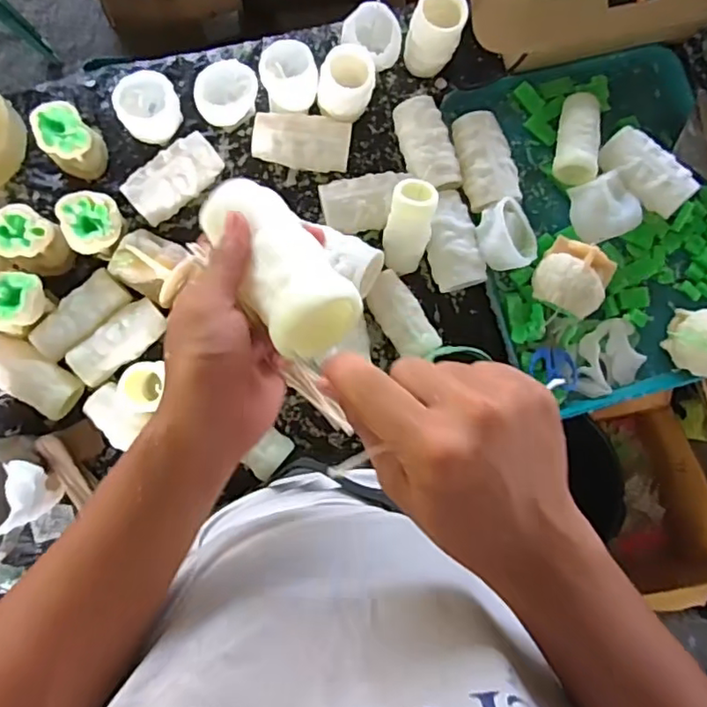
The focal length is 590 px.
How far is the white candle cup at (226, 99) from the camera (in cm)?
73.3
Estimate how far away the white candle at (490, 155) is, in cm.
74.6
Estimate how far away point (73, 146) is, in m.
0.669
